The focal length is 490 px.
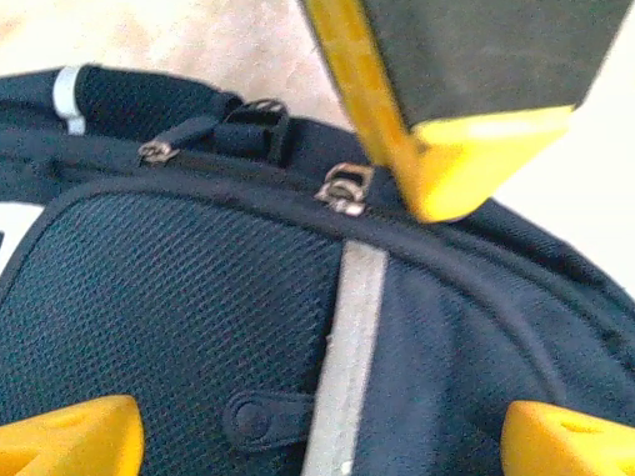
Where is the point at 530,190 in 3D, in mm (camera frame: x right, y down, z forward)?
(97, -21, 222)

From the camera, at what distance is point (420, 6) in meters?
0.08

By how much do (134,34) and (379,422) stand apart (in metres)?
0.32

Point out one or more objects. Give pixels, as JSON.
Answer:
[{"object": "mesh pocket", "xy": [164, 317]}]

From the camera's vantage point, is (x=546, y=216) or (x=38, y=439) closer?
(x=38, y=439)

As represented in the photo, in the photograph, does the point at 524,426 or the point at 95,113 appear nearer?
the point at 524,426

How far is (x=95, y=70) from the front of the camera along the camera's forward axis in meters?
0.23

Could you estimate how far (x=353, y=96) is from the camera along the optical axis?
0.407 ft

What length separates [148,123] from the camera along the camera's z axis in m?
0.22

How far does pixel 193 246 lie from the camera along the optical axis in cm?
13.3

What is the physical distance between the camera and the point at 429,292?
0.374 ft

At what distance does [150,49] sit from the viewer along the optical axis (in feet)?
1.04

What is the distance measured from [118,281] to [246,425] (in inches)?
2.25

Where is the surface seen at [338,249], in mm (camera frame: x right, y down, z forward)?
(5, 3, 122)

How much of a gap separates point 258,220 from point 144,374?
0.05 metres

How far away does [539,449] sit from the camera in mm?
80

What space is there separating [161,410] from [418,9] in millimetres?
103
